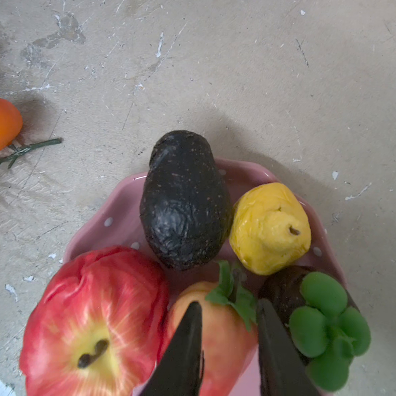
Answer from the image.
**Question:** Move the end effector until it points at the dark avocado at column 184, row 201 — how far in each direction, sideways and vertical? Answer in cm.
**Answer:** Left by 2.2 centimeters, up by 1.5 centimeters.

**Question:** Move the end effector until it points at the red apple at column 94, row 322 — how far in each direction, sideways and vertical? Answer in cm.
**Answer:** Left by 5.7 centimeters, down by 1.4 centimeters.

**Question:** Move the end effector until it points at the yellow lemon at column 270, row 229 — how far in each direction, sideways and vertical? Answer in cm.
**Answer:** Right by 2.6 centimeters, up by 0.0 centimeters.

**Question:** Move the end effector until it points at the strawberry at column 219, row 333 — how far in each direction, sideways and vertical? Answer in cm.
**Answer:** Left by 0.3 centimeters, down by 3.0 centimeters.

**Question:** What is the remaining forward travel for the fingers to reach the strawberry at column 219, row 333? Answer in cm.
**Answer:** 1.3 centimeters.

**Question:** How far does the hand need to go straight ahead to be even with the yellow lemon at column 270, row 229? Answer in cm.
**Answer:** 4.9 centimeters.

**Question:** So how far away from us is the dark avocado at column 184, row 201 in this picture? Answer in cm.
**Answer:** 13.5 centimeters.

